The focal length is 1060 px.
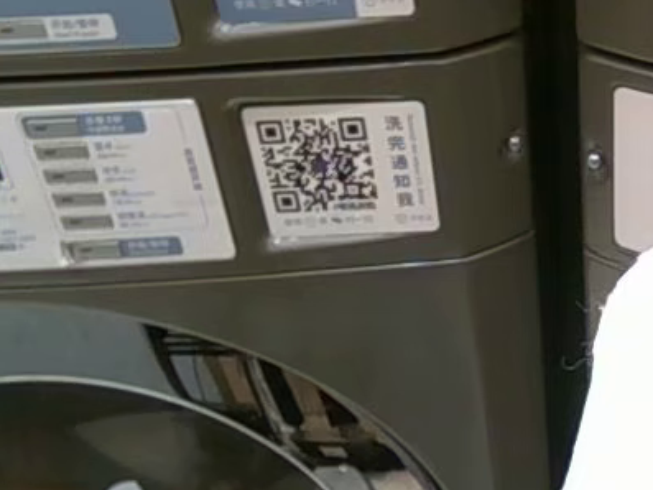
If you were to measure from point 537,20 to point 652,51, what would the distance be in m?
0.089

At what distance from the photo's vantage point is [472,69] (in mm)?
591

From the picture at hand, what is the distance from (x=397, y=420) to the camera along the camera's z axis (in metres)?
0.735

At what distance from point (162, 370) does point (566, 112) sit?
1.022 feet

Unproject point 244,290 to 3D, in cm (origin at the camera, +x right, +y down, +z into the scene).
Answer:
(-4.5, 2.8, 68.5)

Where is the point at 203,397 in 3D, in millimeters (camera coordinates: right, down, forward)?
(-76, 101, 747)

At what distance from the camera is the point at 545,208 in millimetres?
665

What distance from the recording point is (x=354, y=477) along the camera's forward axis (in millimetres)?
773

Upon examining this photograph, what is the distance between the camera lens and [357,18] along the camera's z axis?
1.890 feet

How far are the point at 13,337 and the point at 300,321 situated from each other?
17.8 centimetres

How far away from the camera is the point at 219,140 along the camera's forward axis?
2.057 feet

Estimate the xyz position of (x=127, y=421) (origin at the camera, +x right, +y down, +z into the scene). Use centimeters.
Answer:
(-12.8, 12.0, 78.0)

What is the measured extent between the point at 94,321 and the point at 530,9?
330mm

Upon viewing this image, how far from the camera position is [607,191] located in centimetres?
60.0

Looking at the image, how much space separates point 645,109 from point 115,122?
0.283m

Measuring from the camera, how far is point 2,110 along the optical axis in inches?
24.92

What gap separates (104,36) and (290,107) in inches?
3.77

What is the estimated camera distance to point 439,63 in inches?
23.07
